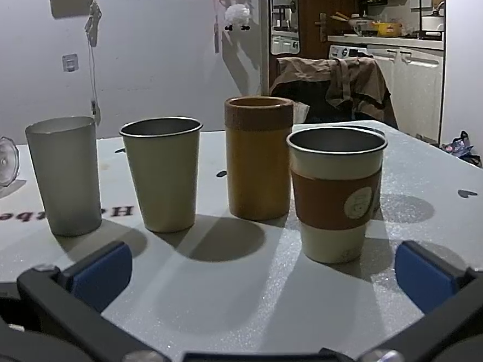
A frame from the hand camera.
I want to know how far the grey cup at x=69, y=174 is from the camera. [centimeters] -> 35.5
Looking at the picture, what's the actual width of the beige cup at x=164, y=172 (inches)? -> 2.5
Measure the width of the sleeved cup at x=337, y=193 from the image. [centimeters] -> 7.0
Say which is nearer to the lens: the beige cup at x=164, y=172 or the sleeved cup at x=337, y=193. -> sleeved cup
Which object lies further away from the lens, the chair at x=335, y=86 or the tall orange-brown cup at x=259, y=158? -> chair
